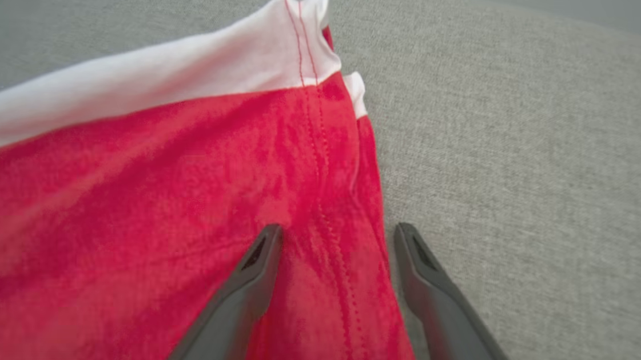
Looking through the camera, the surface at 122,350 is about 8 centimetres away.
The distance from the surface at 218,224 to the surface at 512,68 is 14 centimetres.
The surface at 512,68 sits 13 centimetres from the camera.
